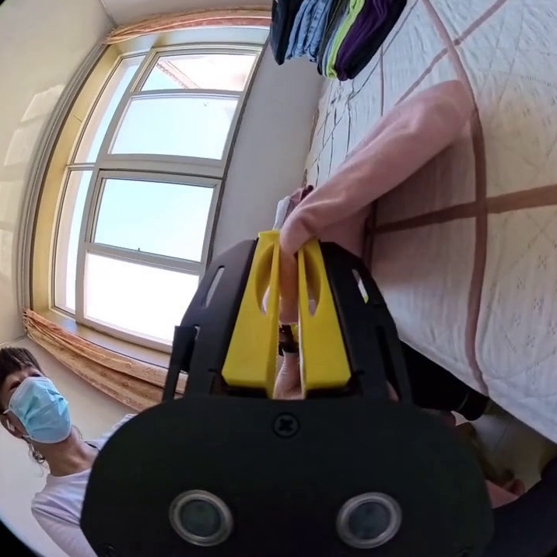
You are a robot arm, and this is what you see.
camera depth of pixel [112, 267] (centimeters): 149
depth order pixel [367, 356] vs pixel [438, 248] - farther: pixel [438, 248]
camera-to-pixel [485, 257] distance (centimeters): 11
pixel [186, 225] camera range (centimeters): 145
